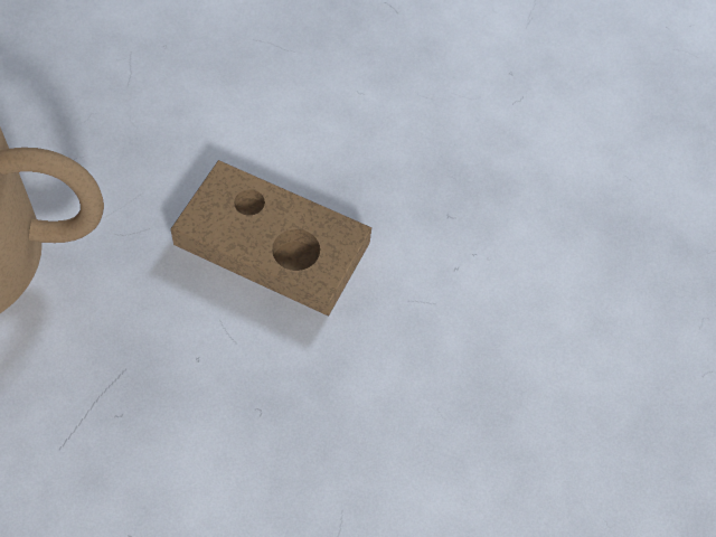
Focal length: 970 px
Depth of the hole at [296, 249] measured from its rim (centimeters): 1.1
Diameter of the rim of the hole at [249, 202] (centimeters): 1.5
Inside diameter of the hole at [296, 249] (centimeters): 2.2
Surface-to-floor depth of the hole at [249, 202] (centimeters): 0.8
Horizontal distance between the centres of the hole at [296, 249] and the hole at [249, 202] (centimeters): 3.4
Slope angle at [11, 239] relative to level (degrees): 89
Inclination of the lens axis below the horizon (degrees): 60
